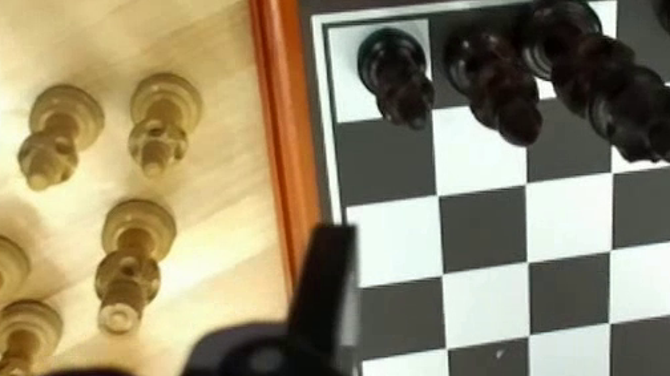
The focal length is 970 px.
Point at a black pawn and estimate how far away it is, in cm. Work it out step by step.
Position in the image: (492, 79)
Edge pixels: (470, 104), (523, 66)
Apparent size = √((523 − 470)² + (104 − 66)²) = 65 px
Physical size ≈ 2.3 cm
Distance from the camera = focal length × physical size ÷ apparent size = 970 × 2.3 ÷ 65 = 34.3 cm
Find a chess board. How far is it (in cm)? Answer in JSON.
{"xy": [622, 308], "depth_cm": 45.7}
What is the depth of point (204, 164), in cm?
41.8
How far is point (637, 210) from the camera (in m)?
0.439
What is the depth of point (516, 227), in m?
0.432
